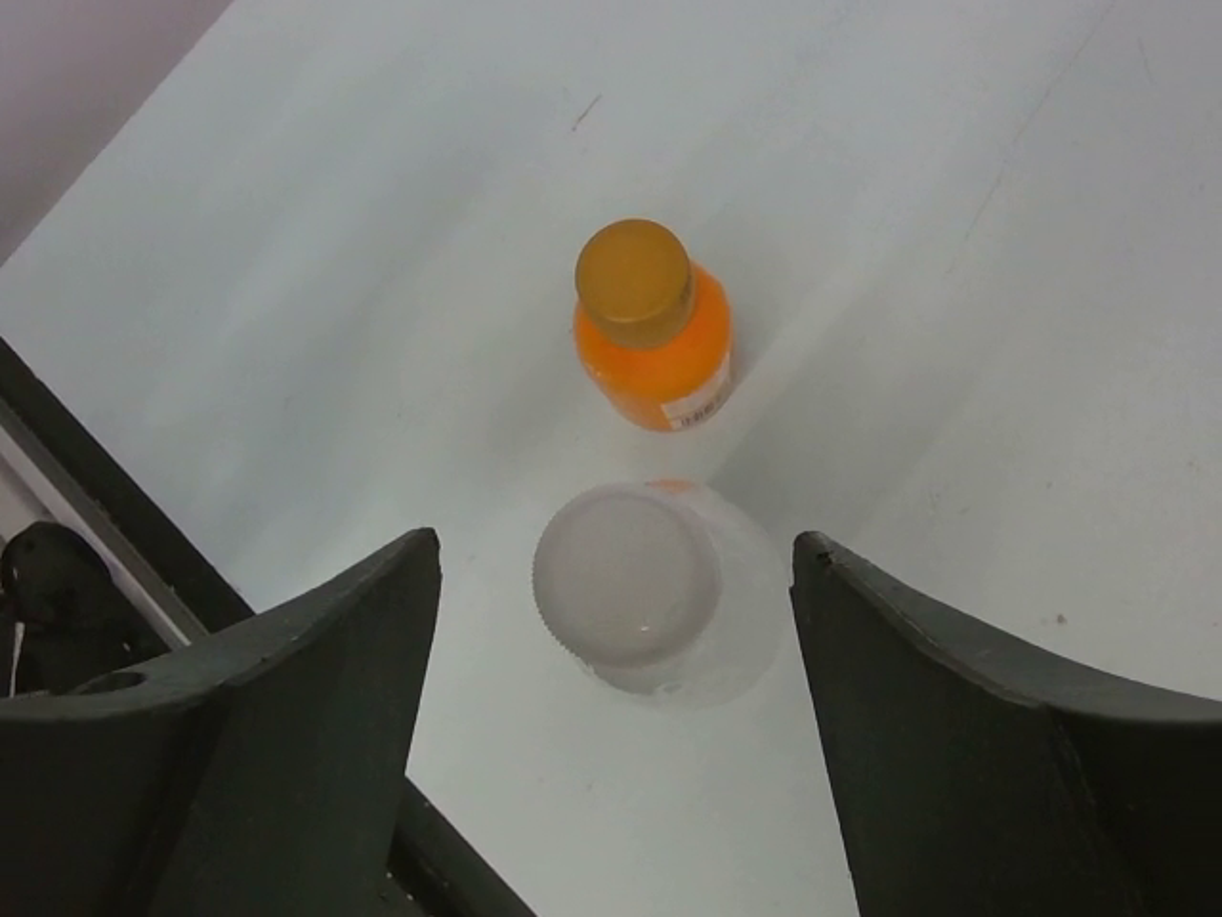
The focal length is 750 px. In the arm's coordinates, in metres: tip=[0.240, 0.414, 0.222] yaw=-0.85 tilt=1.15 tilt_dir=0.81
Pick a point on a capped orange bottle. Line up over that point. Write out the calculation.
Capped orange bottle: pixel (659, 363)
Going straight down, the gripper lands at: (613, 547)
Offset right in the picture ~ -0.008 m, ignoring height (the point only appears right of the landing spot because of the viewpoint)
Offset up in the picture ~ 0.085 m
Picture right, in the arm's axes = (cos(yaw), sin(yaw)) = (cos(-0.85), sin(-0.85)) = (0.660, -0.751)
Picture up, in the arm's axes = (-sin(yaw), cos(yaw)) = (0.751, 0.660)
Move = offset right * picture right + offset up * picture up = -0.008 * (0.660, -0.751) + 0.085 * (0.751, 0.660) = (0.059, 0.062) m
Target = tip + move = (0.240, 0.414) + (0.059, 0.062) = (0.299, 0.476) m
Distance to move = sqrt(0.059**2 + 0.062**2) = 0.086 m
Lined up before the move (within 0.02 m)? 0.086 >= 0.02, so no
